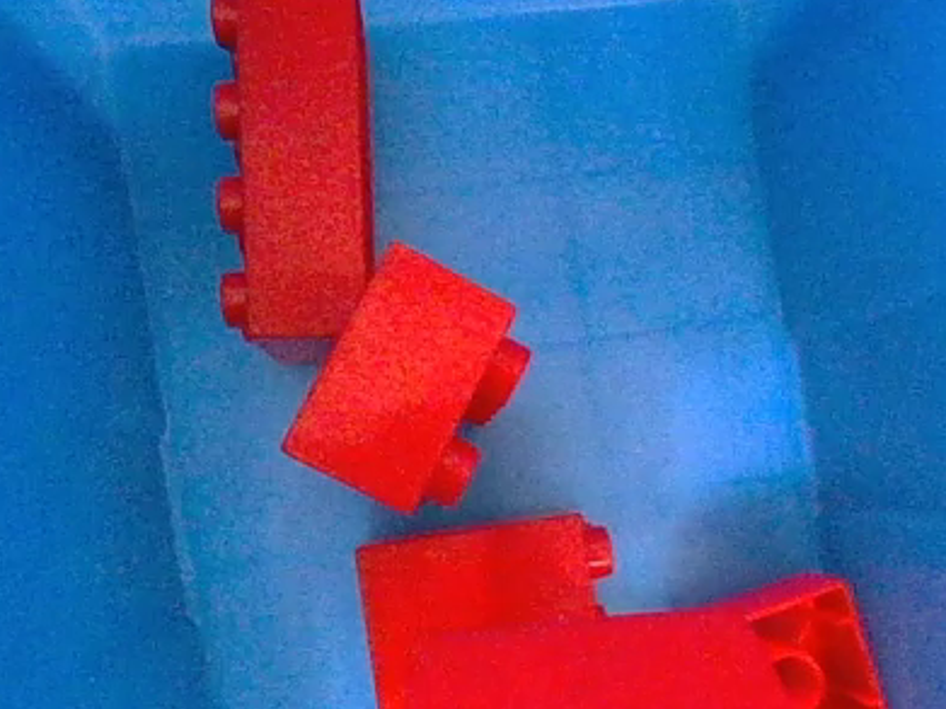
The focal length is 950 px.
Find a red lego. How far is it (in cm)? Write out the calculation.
Location: (293, 110)
Edges: (241, 156), (369, 153)
Apparent span = √((369 - 241)² + (156 - 153)²) = 128 px
True span ≈ 2.0 cm
Distance from the camera = focal length × true span / apparent span = 950 × 2.0 / 128 = 14.8 cm
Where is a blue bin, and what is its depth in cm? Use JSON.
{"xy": [927, 231], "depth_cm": 14.4}
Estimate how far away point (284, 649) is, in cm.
18.2
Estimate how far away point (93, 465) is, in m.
0.143
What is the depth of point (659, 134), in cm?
19.6
